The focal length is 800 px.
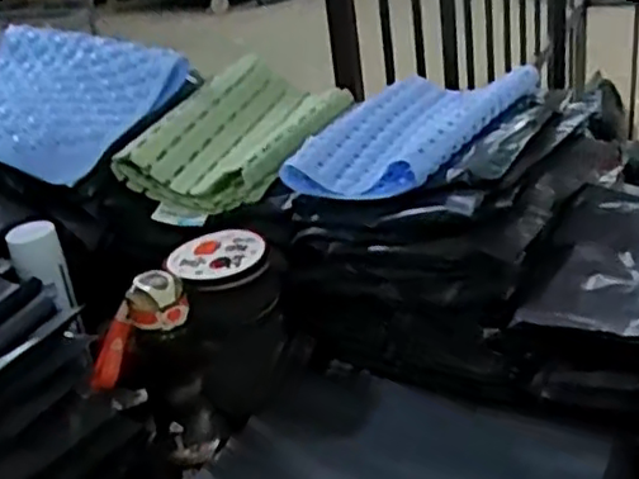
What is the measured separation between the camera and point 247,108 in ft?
4.425

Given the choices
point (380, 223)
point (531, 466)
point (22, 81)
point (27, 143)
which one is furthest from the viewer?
point (22, 81)

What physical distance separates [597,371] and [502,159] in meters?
0.268

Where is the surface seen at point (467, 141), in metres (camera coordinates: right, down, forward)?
(0.186, -0.124, 1.018)

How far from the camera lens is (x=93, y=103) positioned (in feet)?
4.435

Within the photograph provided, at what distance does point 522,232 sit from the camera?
0.950 metres

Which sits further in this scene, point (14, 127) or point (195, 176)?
point (14, 127)

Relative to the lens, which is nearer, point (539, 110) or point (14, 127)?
point (539, 110)

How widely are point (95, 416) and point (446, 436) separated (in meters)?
0.410

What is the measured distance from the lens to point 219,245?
1059 mm

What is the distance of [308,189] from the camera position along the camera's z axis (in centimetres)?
104.9

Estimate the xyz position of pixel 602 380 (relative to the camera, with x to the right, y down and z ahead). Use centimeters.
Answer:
(31.3, 15.6, 89.7)

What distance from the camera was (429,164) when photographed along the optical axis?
3.181 feet

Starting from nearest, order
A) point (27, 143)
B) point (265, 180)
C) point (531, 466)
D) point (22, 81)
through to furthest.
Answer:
point (531, 466) → point (265, 180) → point (27, 143) → point (22, 81)

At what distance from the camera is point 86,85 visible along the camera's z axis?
1.385 meters

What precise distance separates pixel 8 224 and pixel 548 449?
797mm

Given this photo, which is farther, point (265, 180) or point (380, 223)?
point (265, 180)

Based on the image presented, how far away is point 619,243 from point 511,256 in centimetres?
18.5

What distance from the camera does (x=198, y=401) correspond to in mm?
1010

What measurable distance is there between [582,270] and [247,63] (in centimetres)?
78.0

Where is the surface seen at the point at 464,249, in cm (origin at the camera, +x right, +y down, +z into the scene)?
(16.6, 1.1, 92.4)

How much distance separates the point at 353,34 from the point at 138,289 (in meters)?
0.723

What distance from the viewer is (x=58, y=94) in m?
1.364
